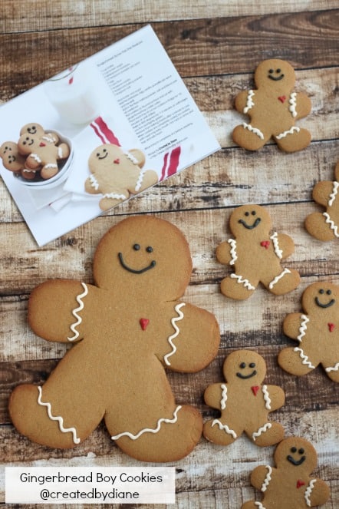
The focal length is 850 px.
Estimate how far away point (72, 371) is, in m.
0.72
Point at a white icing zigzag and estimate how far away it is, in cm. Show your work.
Position in the image: (149, 428)
Opposite edges: (112, 439), (182, 407)
Span in the image = sqrt((182 - 112)^2 + (439 - 407)^2) = 77 px
Real span: about 6.5 cm
Depth = focal length * real span / span in the image = 850 * 6.5 / 77 = 71.8 cm
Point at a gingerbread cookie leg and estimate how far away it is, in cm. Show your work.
Position in the image: (162, 436)
Opposite edges: (120, 447), (202, 425)
Span in the image = sqrt((202 - 120)^2 + (447 - 425)^2) = 85 px
Real span: about 7.2 cm
Depth = focal length * real span / span in the image = 850 * 7.2 / 85 = 72.0 cm
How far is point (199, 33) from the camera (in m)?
0.78
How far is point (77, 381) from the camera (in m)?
0.72
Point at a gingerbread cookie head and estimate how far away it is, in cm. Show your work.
Position in the image: (143, 259)
Opposite edges: (95, 253), (191, 265)
Span in the image = sqrt((191 - 95)^2 + (265 - 253)^2) = 97 px
Real span: about 8.3 cm
Depth = focal length * real span / span in the image = 850 * 8.3 / 97 = 72.7 cm
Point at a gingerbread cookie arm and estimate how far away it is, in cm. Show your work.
Position in the image: (190, 339)
Opposite edges: (179, 371), (200, 309)
Span in the image = sqrt((200 - 179)^2 + (371 - 309)^2) = 65 px
Real span: about 5.6 cm
Depth = focal length * real span / span in the image = 850 * 5.6 / 65 = 73.2 cm
